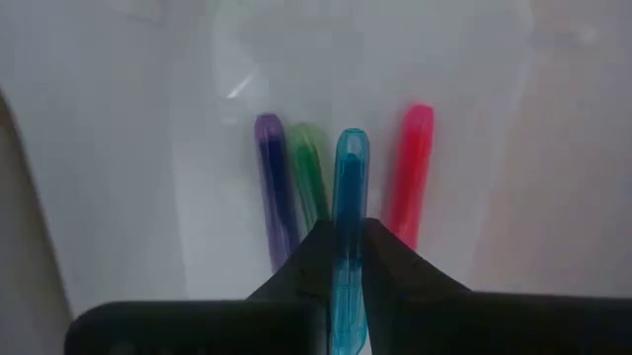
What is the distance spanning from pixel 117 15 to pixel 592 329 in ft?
0.431

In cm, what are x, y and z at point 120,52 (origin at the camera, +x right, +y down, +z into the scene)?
(-6.2, -4.1, 10.3)

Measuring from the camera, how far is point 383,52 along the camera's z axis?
104 millimetres

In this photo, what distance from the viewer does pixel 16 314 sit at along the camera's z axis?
0.469 ft

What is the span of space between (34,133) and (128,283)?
69 millimetres

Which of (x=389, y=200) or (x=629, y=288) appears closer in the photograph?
(x=389, y=200)

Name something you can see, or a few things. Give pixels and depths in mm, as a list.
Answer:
- light-blue marker (348,237): 105 mm

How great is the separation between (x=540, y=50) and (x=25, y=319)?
235 millimetres

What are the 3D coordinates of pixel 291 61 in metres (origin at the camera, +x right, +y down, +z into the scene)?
(-0.007, -0.039, 0.105)

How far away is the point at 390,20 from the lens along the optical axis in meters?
0.100

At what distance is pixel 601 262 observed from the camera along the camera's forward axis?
0.139m

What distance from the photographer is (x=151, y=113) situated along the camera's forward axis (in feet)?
0.361

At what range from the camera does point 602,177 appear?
0.124 m

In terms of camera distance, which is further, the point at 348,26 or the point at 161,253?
the point at 161,253

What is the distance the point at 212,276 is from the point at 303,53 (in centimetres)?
9.6

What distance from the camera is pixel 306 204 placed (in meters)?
0.120

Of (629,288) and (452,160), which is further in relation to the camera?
(629,288)

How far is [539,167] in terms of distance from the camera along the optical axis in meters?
0.120
